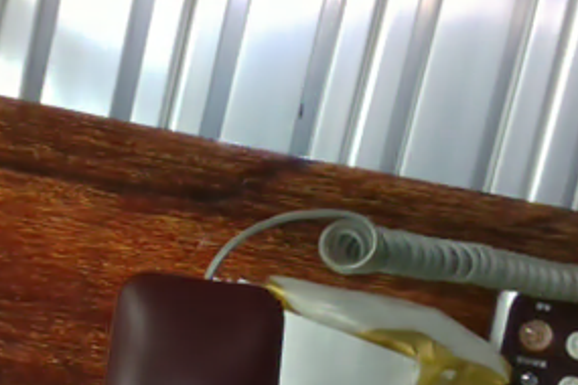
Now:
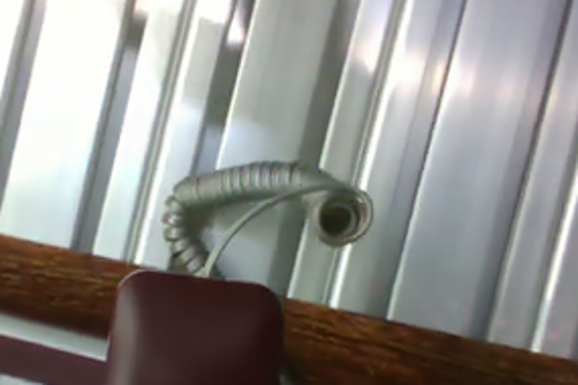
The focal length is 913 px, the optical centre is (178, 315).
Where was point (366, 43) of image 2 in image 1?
out of view
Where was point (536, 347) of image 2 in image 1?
out of view
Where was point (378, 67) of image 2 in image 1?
out of view
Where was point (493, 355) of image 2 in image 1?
out of view
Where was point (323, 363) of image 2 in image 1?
out of view
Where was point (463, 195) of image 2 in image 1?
out of view
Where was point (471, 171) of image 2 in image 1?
out of view
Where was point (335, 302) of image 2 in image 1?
out of view
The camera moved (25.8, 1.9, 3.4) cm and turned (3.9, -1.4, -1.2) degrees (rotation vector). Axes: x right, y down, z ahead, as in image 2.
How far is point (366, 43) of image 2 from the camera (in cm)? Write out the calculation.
In image 1: out of view, so can't triangulate
Estimated depth ~ 35.6 cm
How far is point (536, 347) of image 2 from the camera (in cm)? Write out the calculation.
In image 1: out of view, so can't triangulate
Estimated depth ~ 35.5 cm
